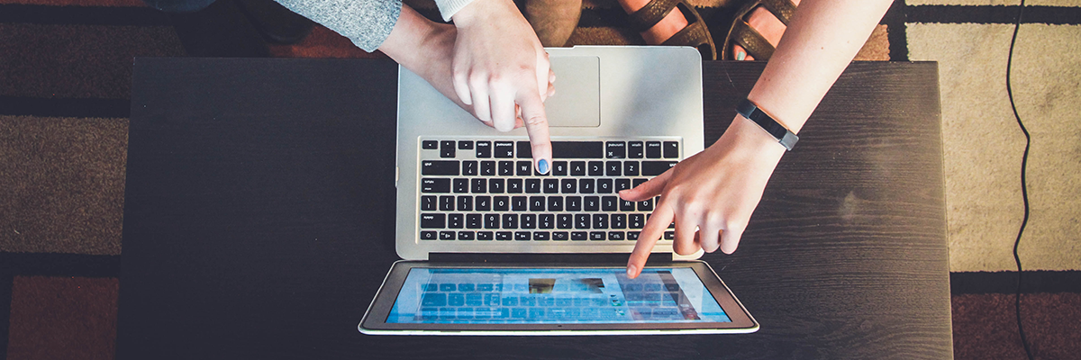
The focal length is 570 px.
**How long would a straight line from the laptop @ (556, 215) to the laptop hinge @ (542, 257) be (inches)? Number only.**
1.8

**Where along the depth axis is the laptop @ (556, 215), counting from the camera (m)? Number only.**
0.573

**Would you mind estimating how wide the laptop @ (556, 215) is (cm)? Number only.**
28.9

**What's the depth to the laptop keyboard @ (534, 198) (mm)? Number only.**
573

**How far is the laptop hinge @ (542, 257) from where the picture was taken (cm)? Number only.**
58.0

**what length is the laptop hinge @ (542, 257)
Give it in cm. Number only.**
25.0

